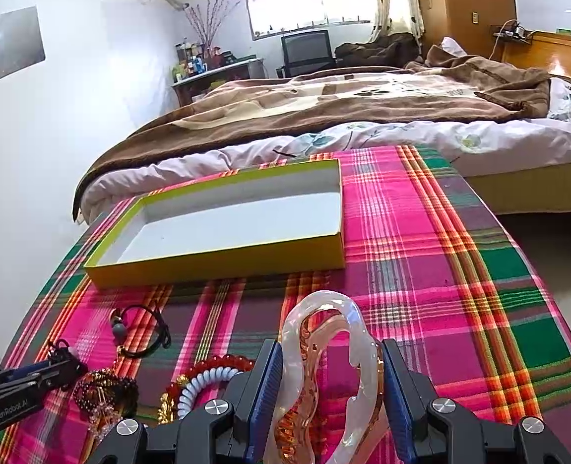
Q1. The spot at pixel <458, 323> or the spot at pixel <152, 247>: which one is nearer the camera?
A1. spot at pixel <458, 323>

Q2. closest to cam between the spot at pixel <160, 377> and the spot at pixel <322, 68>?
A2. spot at pixel <160, 377>

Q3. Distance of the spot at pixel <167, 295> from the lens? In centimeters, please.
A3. 26.4

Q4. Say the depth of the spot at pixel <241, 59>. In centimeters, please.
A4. 253.5

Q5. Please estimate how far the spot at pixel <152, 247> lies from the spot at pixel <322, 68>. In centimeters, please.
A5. 259.5

